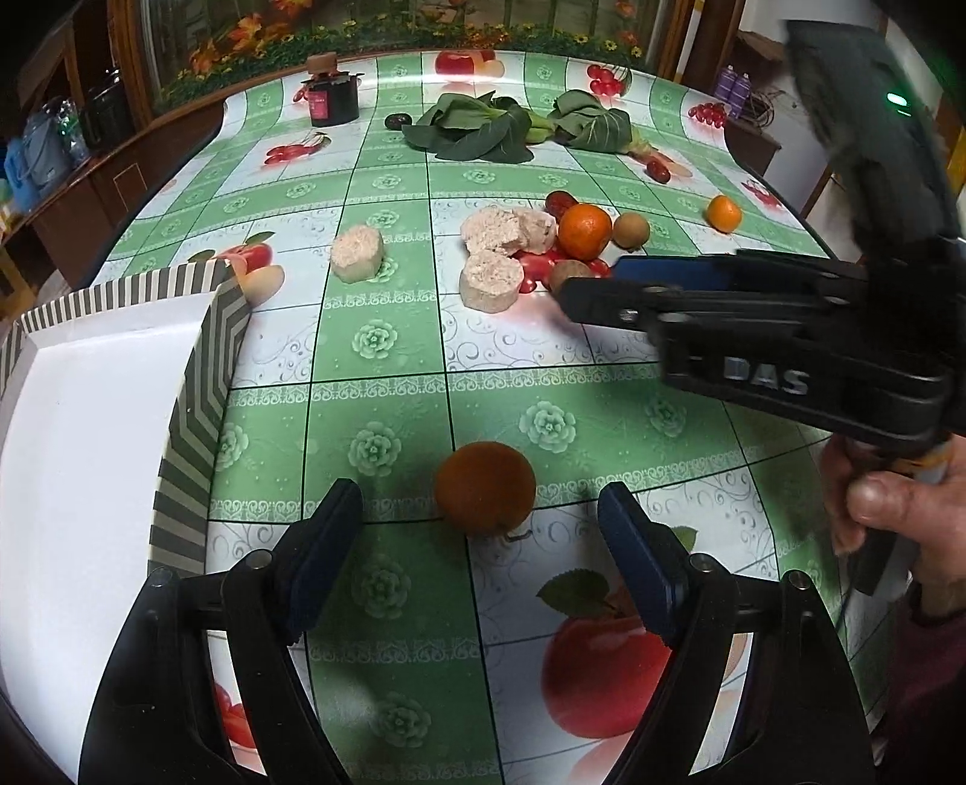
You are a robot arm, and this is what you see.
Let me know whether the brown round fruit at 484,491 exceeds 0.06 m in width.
No.
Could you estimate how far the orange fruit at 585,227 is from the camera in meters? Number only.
0.180
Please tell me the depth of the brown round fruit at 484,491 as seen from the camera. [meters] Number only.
0.105
